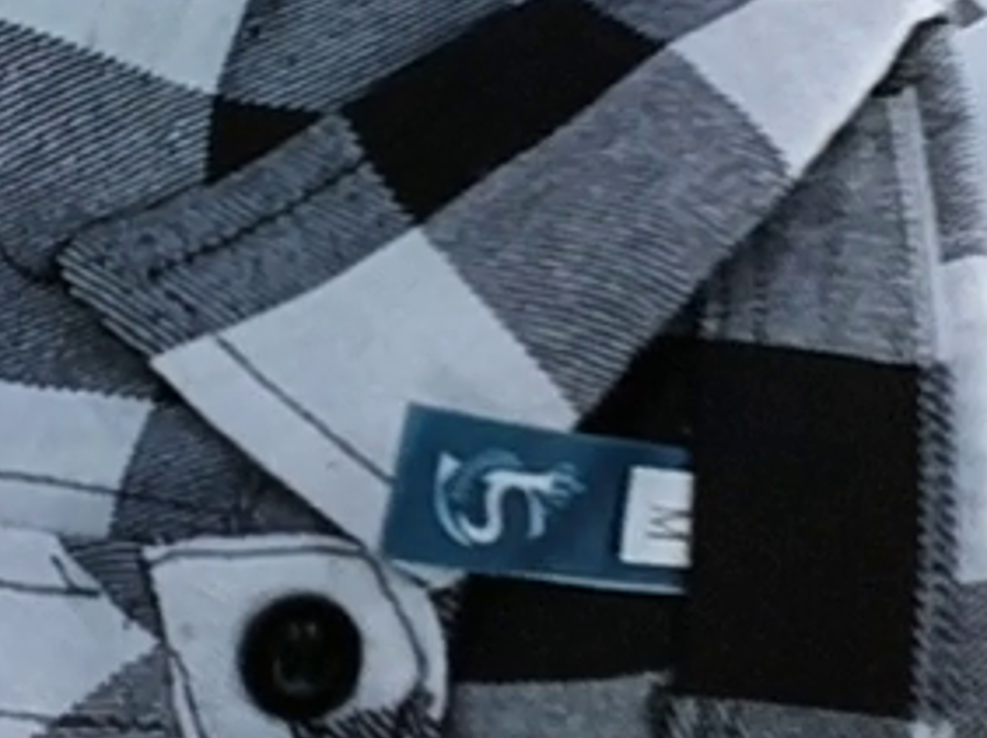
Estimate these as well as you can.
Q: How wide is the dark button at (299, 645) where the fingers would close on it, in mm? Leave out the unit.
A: 12
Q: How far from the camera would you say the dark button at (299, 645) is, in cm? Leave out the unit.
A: 11.2
